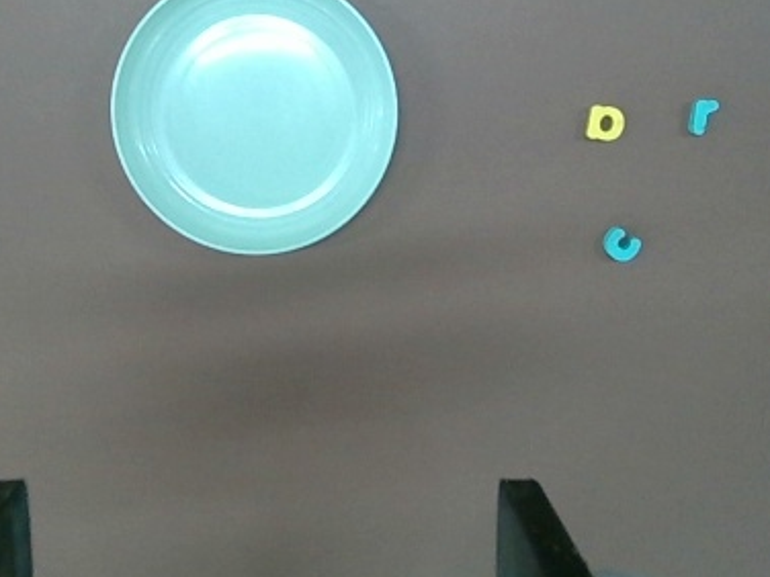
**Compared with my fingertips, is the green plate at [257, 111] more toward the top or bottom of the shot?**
top

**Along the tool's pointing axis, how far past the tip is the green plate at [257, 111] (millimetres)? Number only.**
412

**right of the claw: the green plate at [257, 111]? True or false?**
false

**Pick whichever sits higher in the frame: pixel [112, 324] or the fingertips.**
pixel [112, 324]

